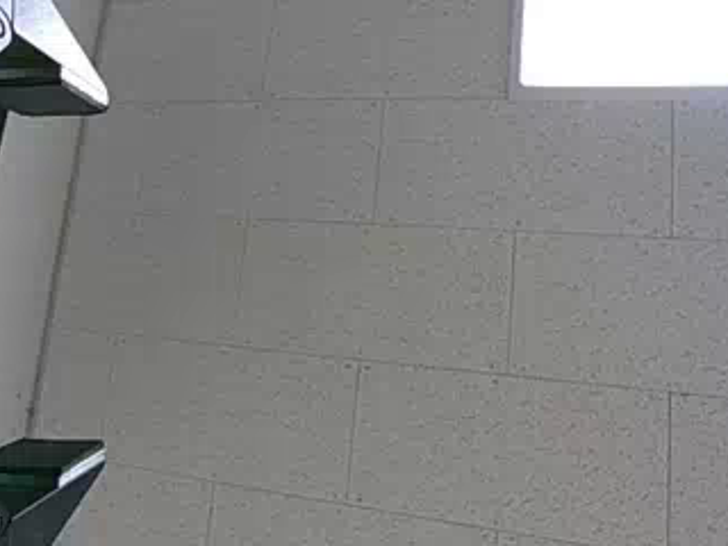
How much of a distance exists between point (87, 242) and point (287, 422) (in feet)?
2.203

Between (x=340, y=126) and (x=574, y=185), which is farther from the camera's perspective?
(x=340, y=126)

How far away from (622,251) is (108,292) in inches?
45.04

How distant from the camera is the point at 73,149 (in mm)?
1210

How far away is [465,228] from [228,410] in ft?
2.122

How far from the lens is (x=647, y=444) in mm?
940

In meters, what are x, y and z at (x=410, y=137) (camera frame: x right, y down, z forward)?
(0.102, -0.301, 1.104)

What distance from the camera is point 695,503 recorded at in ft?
2.997

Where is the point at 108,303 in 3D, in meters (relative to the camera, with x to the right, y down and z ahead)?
(-0.618, 0.074, 1.147)

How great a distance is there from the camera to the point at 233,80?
46.99 inches

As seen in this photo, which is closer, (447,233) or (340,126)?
(447,233)

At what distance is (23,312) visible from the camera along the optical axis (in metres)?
1.087

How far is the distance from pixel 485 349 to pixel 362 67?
0.695 meters

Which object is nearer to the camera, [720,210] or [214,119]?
[720,210]

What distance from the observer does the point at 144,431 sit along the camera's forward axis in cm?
108.3

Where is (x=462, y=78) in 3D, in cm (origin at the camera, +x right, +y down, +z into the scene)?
(21.8, -43.3, 110.8)

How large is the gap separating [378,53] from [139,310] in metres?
0.823

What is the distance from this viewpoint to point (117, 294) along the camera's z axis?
3.765 ft

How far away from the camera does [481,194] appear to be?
1061 millimetres

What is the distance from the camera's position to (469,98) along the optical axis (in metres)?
1.098

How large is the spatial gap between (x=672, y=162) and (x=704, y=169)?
0.058 m
